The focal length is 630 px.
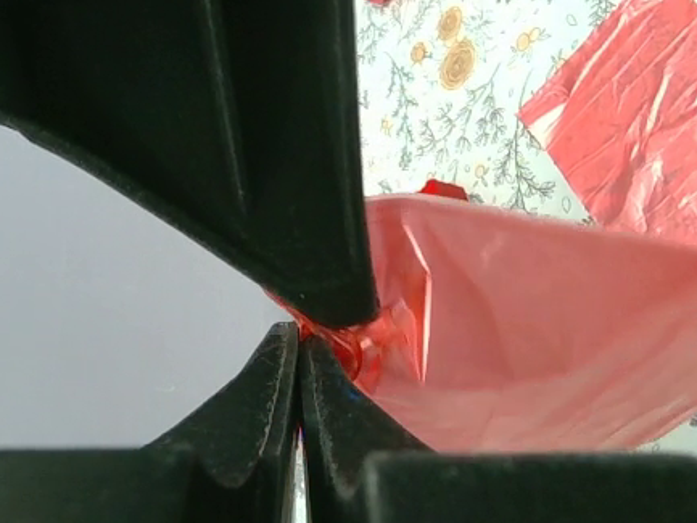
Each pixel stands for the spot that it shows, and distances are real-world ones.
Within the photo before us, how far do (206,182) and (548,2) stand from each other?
39.2 cm

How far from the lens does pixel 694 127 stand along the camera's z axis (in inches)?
13.57

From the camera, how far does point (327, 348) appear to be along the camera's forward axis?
0.409 feet

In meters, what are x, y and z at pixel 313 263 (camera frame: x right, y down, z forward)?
(-0.008, 0.000, 0.133)

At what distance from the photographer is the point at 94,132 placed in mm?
111

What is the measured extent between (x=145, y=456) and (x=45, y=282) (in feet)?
1.857

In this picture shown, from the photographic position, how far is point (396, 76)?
571mm

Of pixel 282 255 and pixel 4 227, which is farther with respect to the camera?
pixel 4 227

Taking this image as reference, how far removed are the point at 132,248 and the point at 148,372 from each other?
0.118m

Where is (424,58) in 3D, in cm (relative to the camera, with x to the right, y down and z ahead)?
(6.4, -17.2, 54.0)

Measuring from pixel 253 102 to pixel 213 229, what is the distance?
1.03 inches

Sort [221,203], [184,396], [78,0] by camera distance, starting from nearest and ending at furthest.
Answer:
[78,0], [221,203], [184,396]

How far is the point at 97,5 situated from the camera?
10.4 cm

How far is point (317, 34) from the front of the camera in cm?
11.4

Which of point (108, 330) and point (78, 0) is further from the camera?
point (108, 330)

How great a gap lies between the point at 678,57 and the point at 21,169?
510 mm

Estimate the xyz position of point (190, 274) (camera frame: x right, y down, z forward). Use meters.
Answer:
(-0.156, 0.013, 0.616)

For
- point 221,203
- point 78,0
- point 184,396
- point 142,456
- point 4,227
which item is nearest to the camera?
point 142,456

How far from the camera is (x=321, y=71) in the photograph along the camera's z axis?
0.118 metres

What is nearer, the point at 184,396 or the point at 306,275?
the point at 306,275

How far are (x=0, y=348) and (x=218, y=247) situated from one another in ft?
1.543

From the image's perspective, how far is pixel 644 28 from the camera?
375 mm

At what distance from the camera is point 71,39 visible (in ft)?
0.344
